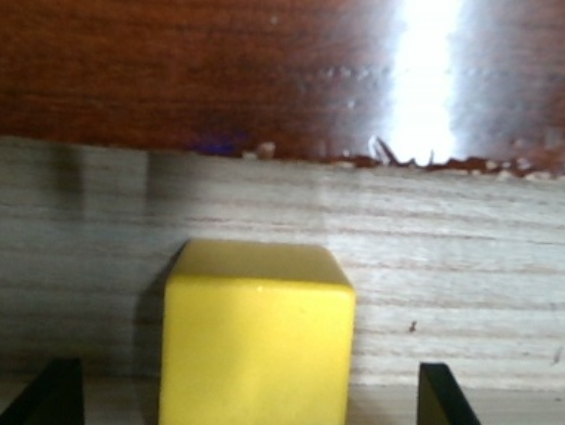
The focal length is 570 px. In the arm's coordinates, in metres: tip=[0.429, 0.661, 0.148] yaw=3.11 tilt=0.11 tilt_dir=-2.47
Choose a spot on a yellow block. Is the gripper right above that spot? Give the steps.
Yellow block: at (256, 351)
Spot straight below the gripper: (255, 376)
Offset right in the picture ~ 0.000 m
Offset up in the picture ~ 0.012 m
Picture right, in the arm's axes = (cos(yaw), sin(yaw)) = (cos(3.11), sin(3.11)) = (-1.000, 0.032)
Picture up, in the arm's axes = (-sin(yaw), cos(yaw)) = (-0.032, -1.000)
Move = offset right * picture right + offset up * picture up = 0.000 * (-1.000, 0.032) + 0.012 * (-0.032, -1.000) = (0.000, -0.012) m
Target = tip + move = (0.429, 0.661) + (0.000, -0.012) = (0.429, 0.649) m
Distance to move = sqrt(0.000**2 + (-0.012)**2) = 0.012 m
Lined up (within 0.02 m)? 0.012 < 0.02, so yes
